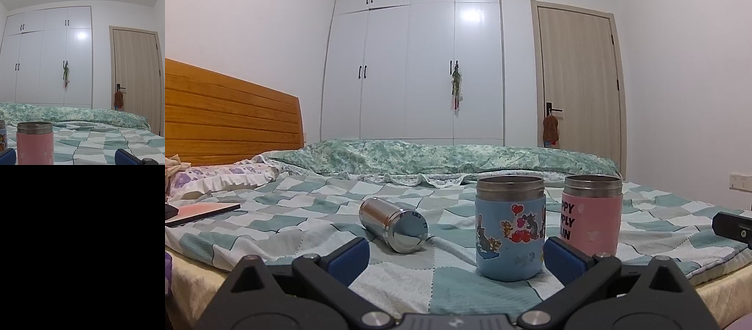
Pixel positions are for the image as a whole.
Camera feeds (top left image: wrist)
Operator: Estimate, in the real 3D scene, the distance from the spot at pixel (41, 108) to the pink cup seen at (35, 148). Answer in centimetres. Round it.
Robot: 112 cm
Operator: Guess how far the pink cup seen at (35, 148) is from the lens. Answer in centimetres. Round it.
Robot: 27 cm
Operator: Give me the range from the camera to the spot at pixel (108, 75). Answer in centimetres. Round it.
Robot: 247 cm
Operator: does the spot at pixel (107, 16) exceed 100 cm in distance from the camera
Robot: Yep
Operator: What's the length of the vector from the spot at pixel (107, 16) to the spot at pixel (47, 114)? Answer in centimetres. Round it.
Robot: 227 cm
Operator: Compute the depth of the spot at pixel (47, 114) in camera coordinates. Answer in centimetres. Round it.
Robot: 123 cm
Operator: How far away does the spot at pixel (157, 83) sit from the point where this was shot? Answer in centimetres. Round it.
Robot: 241 cm
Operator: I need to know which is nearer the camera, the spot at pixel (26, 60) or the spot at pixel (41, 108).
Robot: The spot at pixel (41, 108)
